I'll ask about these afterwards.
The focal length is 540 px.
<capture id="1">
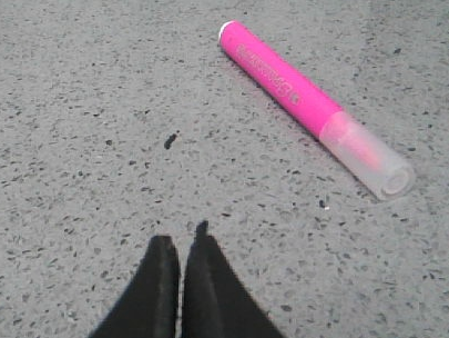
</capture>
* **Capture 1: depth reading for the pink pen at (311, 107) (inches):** 8.7
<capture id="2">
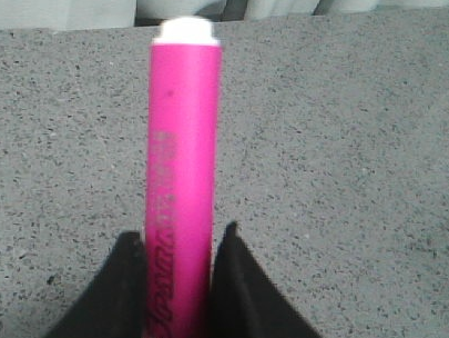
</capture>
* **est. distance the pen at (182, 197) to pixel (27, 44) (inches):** 10.6
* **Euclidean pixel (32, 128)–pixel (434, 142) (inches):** 11.0
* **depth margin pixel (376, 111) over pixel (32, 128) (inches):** 4.6
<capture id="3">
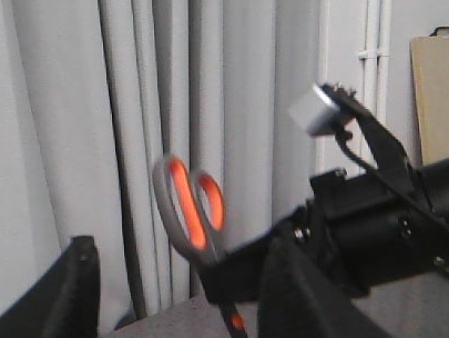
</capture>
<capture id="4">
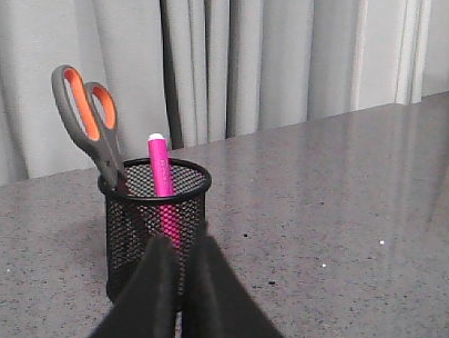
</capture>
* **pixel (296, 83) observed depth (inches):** 36.7
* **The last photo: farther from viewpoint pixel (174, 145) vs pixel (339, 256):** pixel (174, 145)
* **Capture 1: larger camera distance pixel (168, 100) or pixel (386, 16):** pixel (386, 16)
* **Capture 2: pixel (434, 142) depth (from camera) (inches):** 16.0
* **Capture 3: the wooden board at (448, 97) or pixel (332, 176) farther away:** wooden board at (448, 97)
